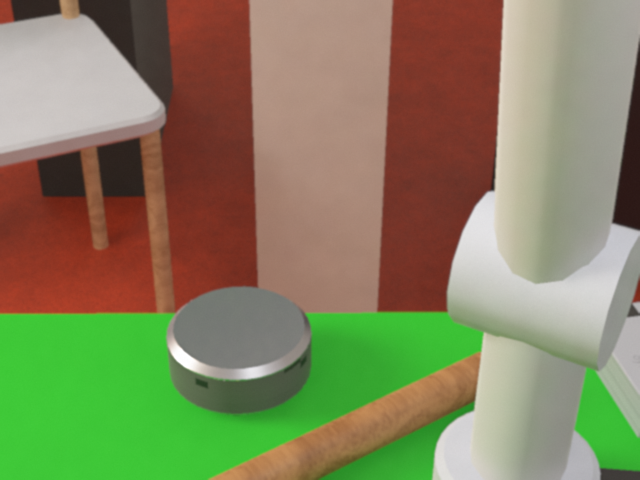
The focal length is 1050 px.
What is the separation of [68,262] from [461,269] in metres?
1.59

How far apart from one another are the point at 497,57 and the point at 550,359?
2351 millimetres

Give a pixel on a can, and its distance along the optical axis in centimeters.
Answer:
(239, 350), 59.9 centimeters

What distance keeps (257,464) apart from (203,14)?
2541 millimetres

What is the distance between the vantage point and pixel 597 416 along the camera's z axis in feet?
1.99

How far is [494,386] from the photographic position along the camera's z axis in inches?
19.13

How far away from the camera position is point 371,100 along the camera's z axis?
4.987ft

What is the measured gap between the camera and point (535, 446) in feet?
1.62

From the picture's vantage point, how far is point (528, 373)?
0.47 meters

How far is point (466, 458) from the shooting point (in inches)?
20.88

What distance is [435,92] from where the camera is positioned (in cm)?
255.5

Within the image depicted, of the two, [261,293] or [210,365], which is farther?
[261,293]

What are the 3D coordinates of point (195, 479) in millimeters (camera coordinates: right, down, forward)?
(-67, 128, 564)

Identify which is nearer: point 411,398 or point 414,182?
point 411,398

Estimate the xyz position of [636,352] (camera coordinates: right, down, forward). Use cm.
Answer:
(18.5, 6.6, 61.4)

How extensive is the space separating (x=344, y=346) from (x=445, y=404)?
9.1 cm

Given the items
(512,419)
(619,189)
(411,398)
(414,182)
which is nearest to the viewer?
(512,419)

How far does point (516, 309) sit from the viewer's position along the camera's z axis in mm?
446
